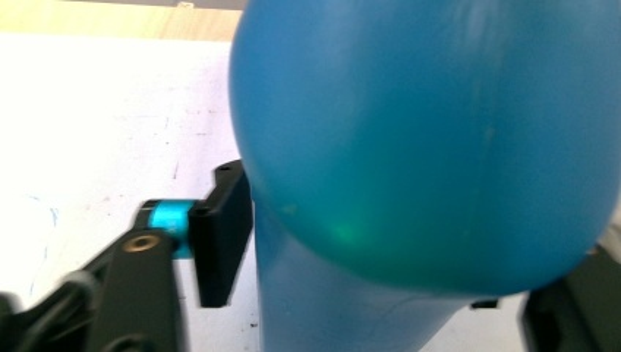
**Estimate how far from the lens point <460, 327> is.**
18.0 centimetres

**Estimate how far from the lens point <157, 75> is.**
28.9 centimetres

**Estimate how far from the lens point <128, 115> is.**
25.2 centimetres

